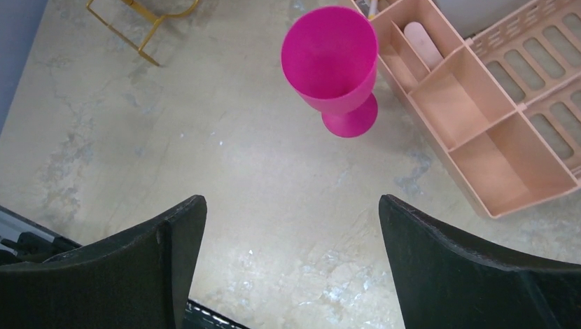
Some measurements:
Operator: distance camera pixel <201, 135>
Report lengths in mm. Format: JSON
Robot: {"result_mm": 471}
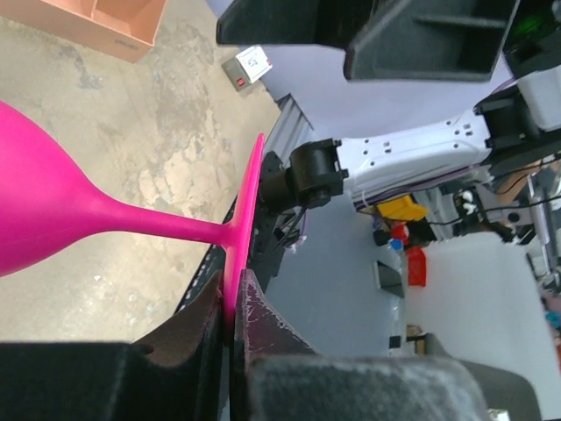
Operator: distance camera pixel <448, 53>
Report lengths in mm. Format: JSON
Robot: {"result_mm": 176}
